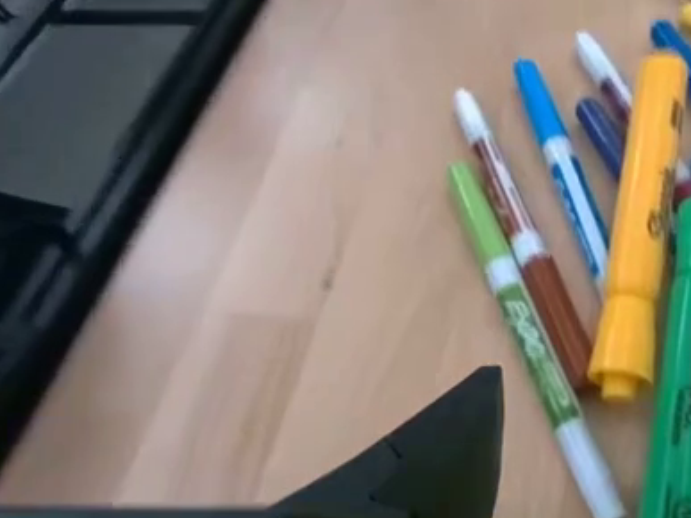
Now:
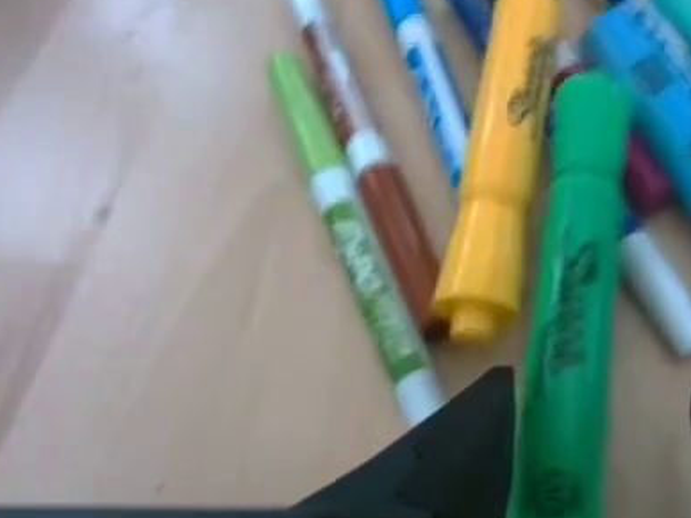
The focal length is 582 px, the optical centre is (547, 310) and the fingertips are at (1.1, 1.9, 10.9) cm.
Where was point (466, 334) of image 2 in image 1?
[614, 398]
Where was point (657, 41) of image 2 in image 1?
out of view
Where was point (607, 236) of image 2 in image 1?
out of view
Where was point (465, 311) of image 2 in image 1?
[613, 381]
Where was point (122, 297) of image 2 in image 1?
[346, 347]
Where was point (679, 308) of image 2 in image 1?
out of view
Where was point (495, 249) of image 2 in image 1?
[634, 333]
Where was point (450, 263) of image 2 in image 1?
[600, 343]
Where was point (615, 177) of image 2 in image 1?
out of view
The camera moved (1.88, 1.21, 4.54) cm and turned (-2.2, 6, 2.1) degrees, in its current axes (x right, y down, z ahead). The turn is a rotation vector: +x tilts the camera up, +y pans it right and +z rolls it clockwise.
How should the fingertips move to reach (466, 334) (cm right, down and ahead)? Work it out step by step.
Same point in image 1: (614, 398)
Lens distortion: small
Corrected for the turn = (614, 398) rotated by (2.2, -6, -2.1) degrees = (555, 373)
Disparity in x = 555 − 466 = 89 px
Pixels from centre = 555 − 547 = 8 px
Depth = (focal length × move right − pixels from centre × move ahead) ÷ disparity = (582 × 1.88 − 8 × 4.54) ÷ 89 = (1094.16 − 36.32) ÷ 89 = 1057.84 ÷ 89 = 11.9 cm
Right of the camera = (x − centre x) × depth ÷ focal length = (466 − 547) × 11.9 ÷ 582 = -1.7 cm
Down from the camera = (y − centre y) × depth ÷ focal length = (334 − 310) × 11.9 ÷ 582 = 0.5 cm
From the fingertips = (right, down, depth) − fingertips = (-1.7, 0.5, 11.9) − (1.1, 1.9, 10.9) = (-2.8, -1.4, 1.0) cm
If I closed now, would that point be between the fingertips? maybe
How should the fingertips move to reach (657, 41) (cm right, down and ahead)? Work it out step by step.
Same point in image 1: out of view, so can't triangulate
Depth by eye ≈ 14.8 cm
Right of the camera = (x − centre x) × depth ÷ focal length = (657 − 547) × 14.8 ÷ 582 = 2.8 cm
Down from the camera = (y − centre y) × depth ÷ focal length = (41 − 310) × 14.8 ÷ 582 = -6.8 cm
From the fingertips = (right, down, depth) − fingertips = (2.8, -6.8, 14.8) − (1.1, 1.9, 10.9) = (1.7, -8.7, 3.9) cm
If I closed now, would that point be between the fingertips? no
